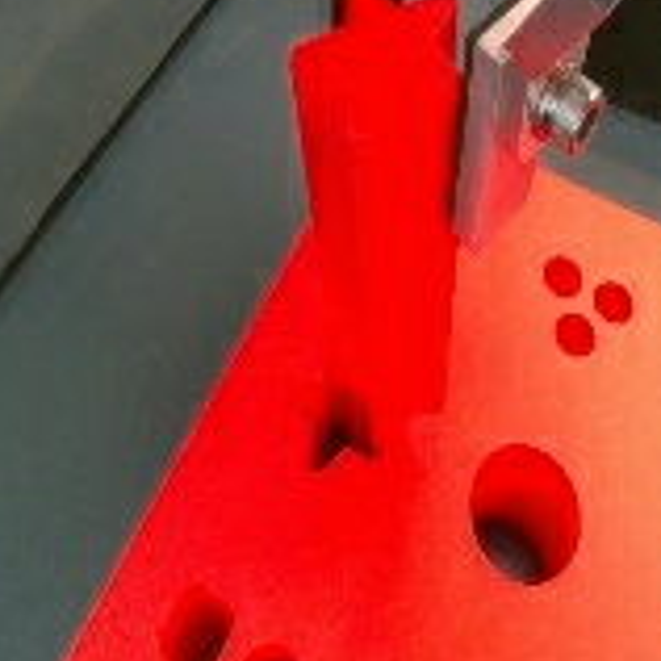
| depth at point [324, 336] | 241 mm |
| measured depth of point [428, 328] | 164 mm |
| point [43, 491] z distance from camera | 275 mm |
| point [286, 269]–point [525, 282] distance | 92 mm |
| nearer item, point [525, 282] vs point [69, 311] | Point [525, 282] |
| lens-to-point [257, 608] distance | 202 mm |
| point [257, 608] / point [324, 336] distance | 75 mm |
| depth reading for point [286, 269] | 254 mm |
